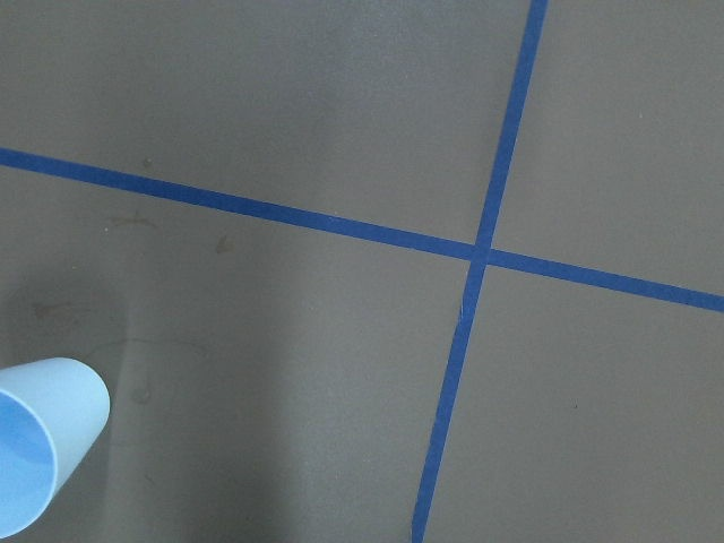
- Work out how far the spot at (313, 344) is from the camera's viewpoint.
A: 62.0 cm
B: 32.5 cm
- B: 32.5 cm
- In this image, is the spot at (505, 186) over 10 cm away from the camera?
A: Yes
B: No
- A: Yes
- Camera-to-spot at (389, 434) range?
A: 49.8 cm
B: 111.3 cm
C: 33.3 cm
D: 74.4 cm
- C: 33.3 cm
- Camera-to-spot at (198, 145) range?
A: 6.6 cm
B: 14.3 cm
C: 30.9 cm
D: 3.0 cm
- C: 30.9 cm
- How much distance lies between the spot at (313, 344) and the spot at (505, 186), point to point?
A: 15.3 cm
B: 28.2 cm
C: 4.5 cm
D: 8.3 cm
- A: 15.3 cm
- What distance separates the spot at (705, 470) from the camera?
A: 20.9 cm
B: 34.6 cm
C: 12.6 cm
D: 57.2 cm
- B: 34.6 cm
